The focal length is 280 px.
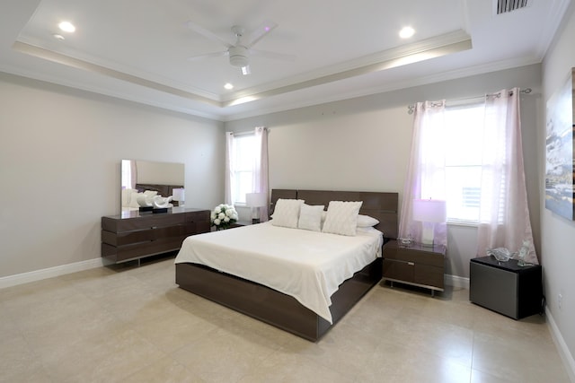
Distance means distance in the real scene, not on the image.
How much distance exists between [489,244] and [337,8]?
3071mm

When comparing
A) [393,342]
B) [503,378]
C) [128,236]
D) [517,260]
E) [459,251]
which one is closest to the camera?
[503,378]

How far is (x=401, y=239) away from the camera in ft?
12.3

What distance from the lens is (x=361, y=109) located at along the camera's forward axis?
4305 mm

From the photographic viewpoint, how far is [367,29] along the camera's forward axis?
2908 mm

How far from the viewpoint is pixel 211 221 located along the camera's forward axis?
5.49 m

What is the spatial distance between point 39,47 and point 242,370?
4076 mm

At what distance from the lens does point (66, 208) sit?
396cm

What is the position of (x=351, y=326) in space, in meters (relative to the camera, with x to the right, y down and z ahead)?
(0.60, 1.27, 2.62)

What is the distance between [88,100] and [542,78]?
5.84 metres

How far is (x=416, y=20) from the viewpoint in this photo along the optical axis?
9.01 feet

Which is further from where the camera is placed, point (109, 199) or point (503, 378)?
point (109, 199)

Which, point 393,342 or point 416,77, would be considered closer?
point 393,342

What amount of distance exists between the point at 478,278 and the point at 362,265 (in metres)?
1.21

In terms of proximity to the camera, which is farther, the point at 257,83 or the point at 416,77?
the point at 257,83

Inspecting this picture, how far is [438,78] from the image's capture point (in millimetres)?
3619

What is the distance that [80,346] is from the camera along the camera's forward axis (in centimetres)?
225

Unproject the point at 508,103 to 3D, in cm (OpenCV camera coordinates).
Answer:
(252, -101, 318)

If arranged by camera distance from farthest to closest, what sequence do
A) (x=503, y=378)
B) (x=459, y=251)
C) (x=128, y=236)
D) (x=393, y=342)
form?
(x=128, y=236), (x=459, y=251), (x=393, y=342), (x=503, y=378)

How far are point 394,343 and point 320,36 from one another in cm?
311

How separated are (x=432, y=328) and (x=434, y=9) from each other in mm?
2952

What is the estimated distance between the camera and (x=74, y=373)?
1.94 metres

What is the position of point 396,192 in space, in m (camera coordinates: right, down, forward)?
(1.55, 0.01, 3.96)
